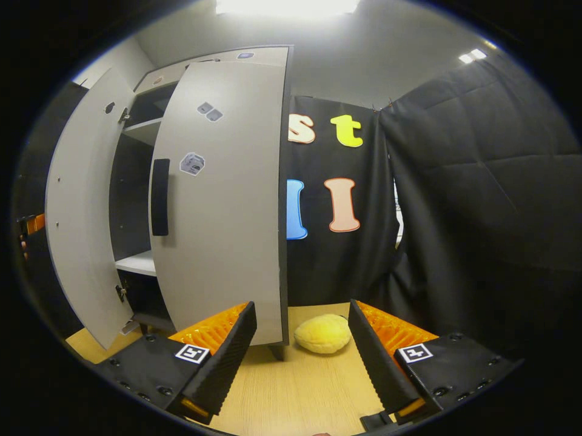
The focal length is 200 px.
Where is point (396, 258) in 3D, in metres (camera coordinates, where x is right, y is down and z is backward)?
(0.341, 0.148, -0.550)

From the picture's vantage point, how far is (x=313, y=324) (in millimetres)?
315

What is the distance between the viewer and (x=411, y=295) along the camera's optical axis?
44.3cm

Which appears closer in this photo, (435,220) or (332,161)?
(435,220)

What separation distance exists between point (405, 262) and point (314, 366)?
1.435ft

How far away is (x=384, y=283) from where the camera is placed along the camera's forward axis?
1.793ft

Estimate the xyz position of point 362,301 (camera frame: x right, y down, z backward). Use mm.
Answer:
(229, 308, -544)

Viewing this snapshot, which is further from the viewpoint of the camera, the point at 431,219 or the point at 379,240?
the point at 379,240

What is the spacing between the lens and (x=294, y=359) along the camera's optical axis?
0.28m

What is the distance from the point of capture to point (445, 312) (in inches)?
12.38

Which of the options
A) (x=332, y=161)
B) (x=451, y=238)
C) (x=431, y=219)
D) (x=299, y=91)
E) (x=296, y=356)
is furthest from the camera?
(x=299, y=91)

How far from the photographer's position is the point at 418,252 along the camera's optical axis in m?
0.46

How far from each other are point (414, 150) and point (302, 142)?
1.106 ft

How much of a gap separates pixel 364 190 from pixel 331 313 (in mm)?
426

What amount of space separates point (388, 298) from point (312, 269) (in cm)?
28.1

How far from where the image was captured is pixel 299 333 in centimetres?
31.8

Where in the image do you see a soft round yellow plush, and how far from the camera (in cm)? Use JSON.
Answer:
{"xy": [324, 333], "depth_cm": 30.1}

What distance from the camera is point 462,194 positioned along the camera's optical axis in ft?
1.00
